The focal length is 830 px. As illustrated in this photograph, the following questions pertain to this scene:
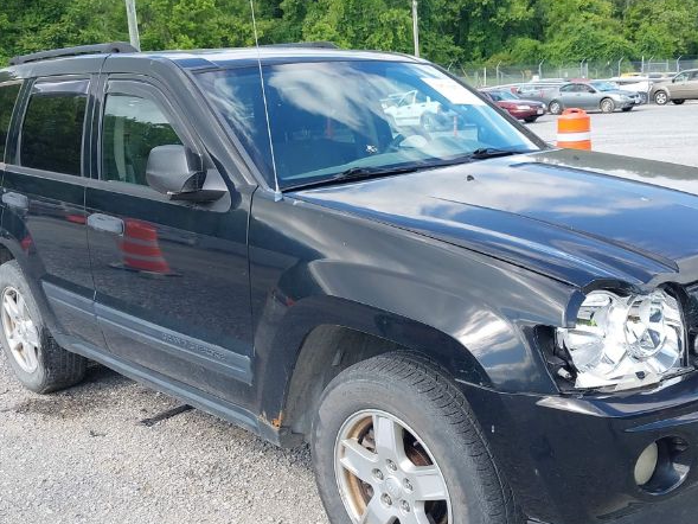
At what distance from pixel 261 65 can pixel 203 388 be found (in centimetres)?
143

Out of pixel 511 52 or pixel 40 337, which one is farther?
pixel 511 52

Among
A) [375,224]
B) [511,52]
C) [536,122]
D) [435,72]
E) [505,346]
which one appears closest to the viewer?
[505,346]

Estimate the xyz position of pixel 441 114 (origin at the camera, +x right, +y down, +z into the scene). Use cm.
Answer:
(45, -71, 405)

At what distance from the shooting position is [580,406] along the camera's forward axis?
2233mm

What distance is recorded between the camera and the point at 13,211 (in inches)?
184

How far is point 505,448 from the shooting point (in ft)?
7.68

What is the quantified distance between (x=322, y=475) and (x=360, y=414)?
35 cm

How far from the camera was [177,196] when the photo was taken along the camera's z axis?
3.30 metres

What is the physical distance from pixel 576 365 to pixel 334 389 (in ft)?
2.83

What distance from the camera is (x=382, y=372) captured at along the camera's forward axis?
2.65 metres

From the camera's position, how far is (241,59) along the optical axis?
3750mm

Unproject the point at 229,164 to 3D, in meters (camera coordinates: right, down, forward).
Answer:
(-0.46, -0.38, 3.25)

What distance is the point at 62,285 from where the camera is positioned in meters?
4.37

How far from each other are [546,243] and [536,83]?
1441 inches

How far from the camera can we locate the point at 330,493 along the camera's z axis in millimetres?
2921

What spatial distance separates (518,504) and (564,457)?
0.79 ft

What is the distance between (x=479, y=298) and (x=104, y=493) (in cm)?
221

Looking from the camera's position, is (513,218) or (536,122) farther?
(536,122)

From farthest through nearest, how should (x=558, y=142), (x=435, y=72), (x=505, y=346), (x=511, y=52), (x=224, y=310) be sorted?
(x=511, y=52), (x=558, y=142), (x=435, y=72), (x=224, y=310), (x=505, y=346)

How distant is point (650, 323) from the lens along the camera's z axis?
2374mm

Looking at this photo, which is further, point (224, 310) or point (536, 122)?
point (536, 122)

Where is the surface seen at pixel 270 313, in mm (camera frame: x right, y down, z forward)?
(-283, 188, 3026)
